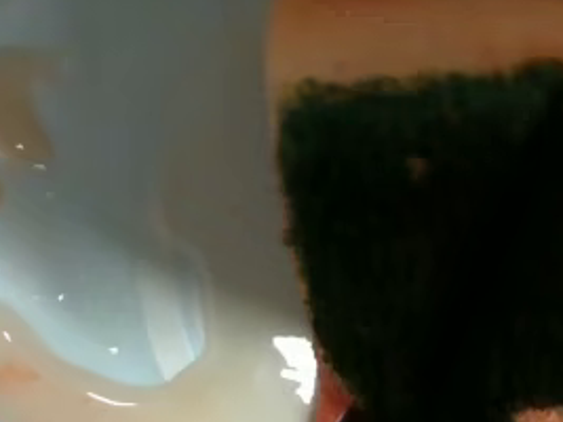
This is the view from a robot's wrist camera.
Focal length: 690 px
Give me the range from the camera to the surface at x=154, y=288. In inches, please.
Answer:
4.1 in
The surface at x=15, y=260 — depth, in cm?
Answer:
10.3 cm
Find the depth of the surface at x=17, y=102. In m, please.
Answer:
0.095 m
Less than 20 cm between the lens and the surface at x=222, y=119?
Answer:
yes
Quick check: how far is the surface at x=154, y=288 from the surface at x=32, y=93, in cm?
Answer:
3.1 cm
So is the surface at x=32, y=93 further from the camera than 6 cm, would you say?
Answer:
yes
